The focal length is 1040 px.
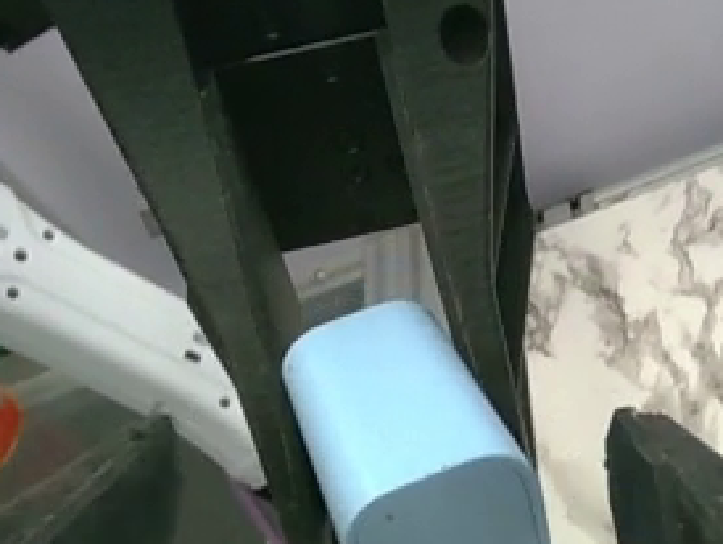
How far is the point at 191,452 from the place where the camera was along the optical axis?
78.6 centimetres

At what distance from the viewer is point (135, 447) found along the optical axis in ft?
0.42

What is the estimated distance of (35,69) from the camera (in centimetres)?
73.0

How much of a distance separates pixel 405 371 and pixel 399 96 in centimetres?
4.5

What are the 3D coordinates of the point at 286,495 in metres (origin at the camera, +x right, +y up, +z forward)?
(-0.012, -0.035, 0.165)

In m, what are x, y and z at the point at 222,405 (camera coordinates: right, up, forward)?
(-0.066, -0.064, 0.504)

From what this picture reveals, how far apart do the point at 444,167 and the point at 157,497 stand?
0.07 m

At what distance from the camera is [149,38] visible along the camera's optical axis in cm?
16.2

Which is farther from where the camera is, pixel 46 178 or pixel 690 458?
pixel 46 178

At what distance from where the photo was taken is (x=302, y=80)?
19.4 centimetres

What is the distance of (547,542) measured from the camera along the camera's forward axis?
136 millimetres

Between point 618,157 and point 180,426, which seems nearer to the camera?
point 180,426

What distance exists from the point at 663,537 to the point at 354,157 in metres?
0.11

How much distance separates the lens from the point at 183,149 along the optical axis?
0.17m

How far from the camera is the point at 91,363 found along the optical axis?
490mm

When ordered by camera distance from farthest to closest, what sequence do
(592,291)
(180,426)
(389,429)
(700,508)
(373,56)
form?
(592,291), (180,426), (373,56), (389,429), (700,508)

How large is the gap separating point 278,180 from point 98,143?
23.40 inches

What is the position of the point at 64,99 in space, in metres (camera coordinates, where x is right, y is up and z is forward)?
(-0.207, 0.121, 0.746)

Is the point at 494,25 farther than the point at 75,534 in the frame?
Yes

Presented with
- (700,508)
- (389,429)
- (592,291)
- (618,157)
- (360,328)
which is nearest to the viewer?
(700,508)

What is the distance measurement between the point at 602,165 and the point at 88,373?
44.1cm

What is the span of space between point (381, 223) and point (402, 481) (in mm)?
101

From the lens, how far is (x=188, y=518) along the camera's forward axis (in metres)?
0.74
